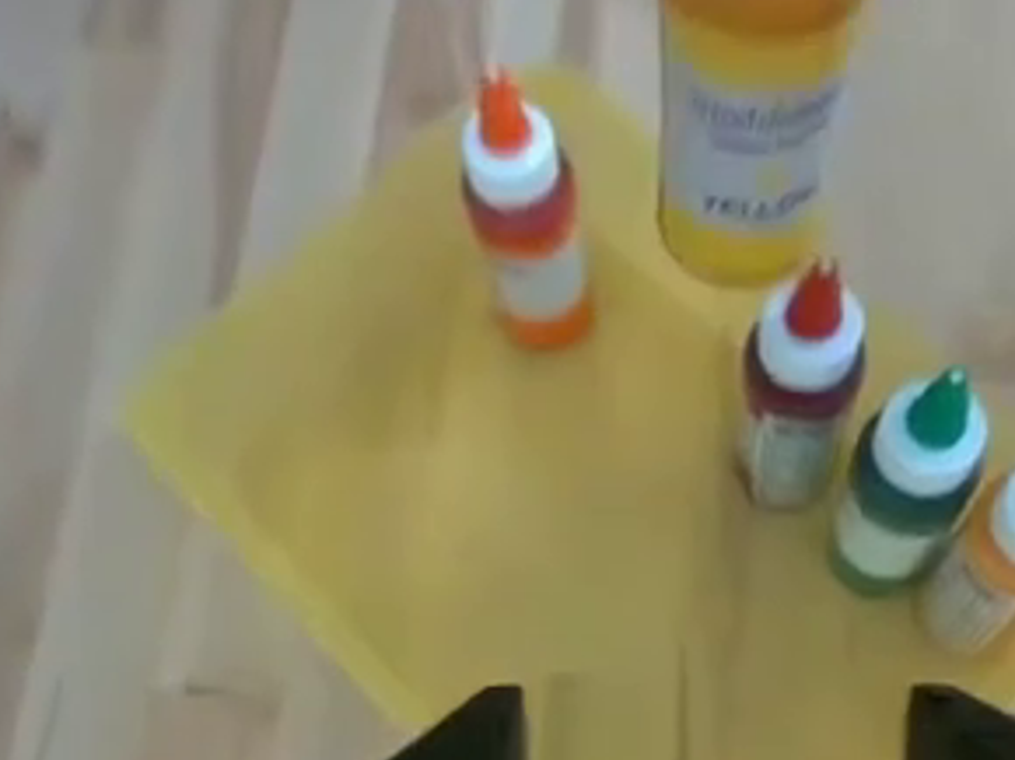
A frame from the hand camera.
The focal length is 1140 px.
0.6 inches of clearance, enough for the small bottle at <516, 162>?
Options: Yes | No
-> No
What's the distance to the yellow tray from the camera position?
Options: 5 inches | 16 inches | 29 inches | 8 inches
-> 16 inches
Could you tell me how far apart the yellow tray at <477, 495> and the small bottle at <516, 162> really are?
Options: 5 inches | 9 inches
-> 5 inches
